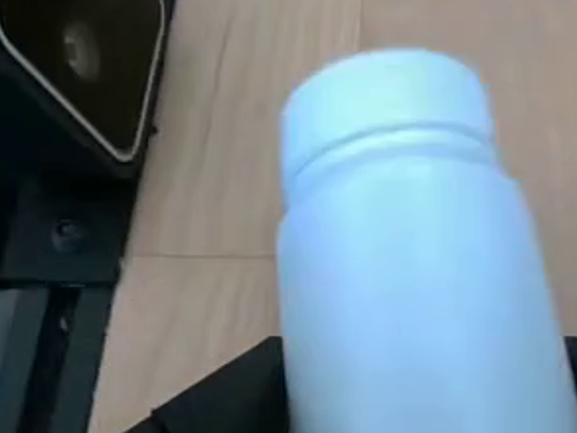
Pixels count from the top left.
Tell me how much more distant point 568,74 is than point 443,420. (in centimetres)
5.6 centimetres
How far away does point 404,101 sit from the point where this was shot? (in centimetres)
9.5 centimetres
Work out how far point 544,370 is from the camera's viewpoint. (in centimetres)
8.0 centimetres
How far is point 494,113 from where the picture was taken? (in centimetres)
12.9 centimetres
